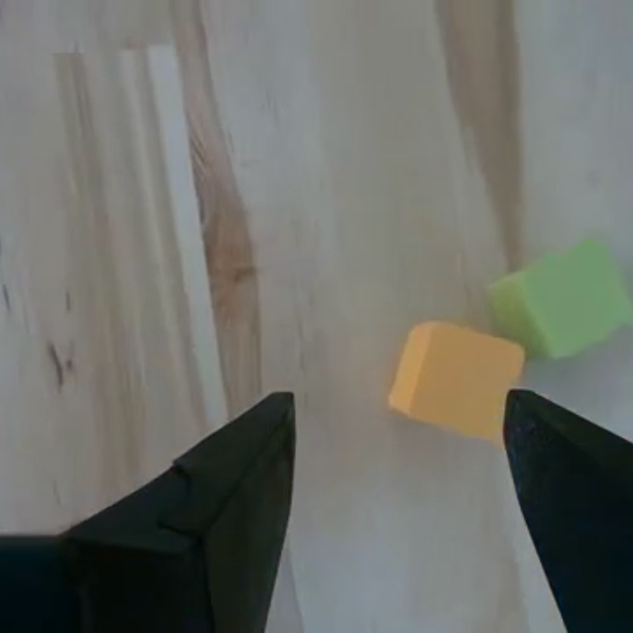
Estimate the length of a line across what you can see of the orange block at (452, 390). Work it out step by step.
Physical size ≈ 3.0 cm
Edge pixels: (441, 428), (471, 328)
Size in pixels = √((471 − 441)² + (428 − 328)²) = 104 px
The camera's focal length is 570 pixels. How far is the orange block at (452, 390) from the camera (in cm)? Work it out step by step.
Distance = focal length × physical size / size in pixels = 570 × 3.0 / 104 = 16.4 cm
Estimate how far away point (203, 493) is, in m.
0.066
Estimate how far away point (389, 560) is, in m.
0.188
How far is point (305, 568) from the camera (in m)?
0.184
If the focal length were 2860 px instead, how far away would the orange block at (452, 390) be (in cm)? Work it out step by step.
Distance = focal length × physical size / size in pixels = 2860 × 3.0 / 104 = 82.5 cm
